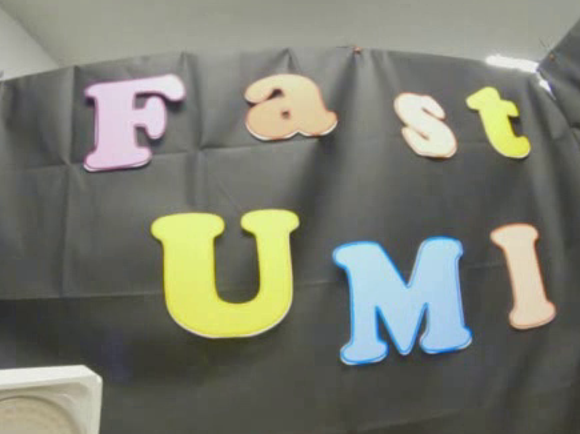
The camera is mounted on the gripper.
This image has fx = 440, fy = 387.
Input: From the camera's point of view, which is nearer: point (244, 297) or point (156, 92)?
Output: point (244, 297)
Input: which one is more distant point (84, 252) or point (168, 59)
Output: point (168, 59)
Input: Tell me the distance between the camera and point (23, 354). Answer in mm. Leave out the unit.
Output: 831
Input: Taking depth into account, what's the distance between point (244, 297) and point (84, 252), in mm? Leave out the unit.
Output: 422
Input: In this picture, how far from the camera is point (39, 330), in mm? Leave out the unit.
Output: 864
